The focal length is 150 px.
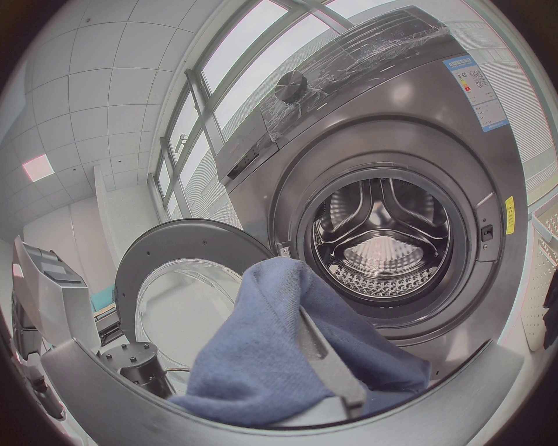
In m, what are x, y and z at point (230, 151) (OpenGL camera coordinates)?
(-0.123, 0.174, -0.340)

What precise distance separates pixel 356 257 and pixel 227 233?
0.477 meters

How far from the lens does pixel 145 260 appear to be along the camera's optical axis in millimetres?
244

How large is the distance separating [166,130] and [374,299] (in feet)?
11.853

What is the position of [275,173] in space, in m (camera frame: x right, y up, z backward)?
(-0.009, 0.096, -0.287)

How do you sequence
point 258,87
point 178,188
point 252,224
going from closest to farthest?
point 252,224 → point 258,87 → point 178,188

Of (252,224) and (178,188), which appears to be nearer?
(252,224)

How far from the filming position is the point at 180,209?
2.368 metres

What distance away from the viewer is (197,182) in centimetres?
196.7

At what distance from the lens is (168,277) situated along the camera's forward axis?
0.252 metres

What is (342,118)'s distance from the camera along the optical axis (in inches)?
7.25

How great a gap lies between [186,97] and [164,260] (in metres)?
2.599

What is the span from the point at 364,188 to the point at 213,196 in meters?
1.753

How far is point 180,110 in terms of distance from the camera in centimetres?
176.1

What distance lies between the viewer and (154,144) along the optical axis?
225.5 cm

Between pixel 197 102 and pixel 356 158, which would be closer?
pixel 356 158

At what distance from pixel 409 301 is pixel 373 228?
0.273 m

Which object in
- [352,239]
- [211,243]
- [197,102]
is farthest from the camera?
[197,102]

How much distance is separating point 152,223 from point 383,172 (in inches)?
163.01

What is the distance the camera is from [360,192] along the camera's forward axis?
18.11 inches

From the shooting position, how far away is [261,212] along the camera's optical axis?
1.137 feet

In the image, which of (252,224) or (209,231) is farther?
(252,224)

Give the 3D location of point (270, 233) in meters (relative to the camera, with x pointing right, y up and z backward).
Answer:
(-0.024, -0.024, -0.354)
